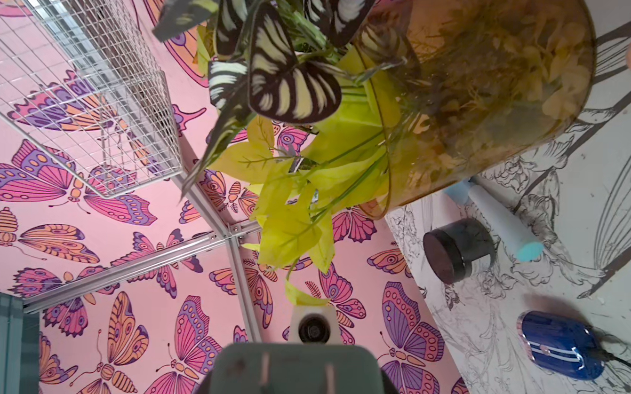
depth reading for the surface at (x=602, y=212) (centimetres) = 27
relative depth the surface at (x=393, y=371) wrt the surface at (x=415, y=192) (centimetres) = 47
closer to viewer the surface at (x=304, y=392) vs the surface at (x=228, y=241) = surface at (x=304, y=392)
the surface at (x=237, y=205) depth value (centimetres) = 78
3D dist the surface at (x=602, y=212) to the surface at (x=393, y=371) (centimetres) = 58
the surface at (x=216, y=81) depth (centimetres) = 22
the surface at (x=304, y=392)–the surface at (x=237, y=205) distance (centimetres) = 74
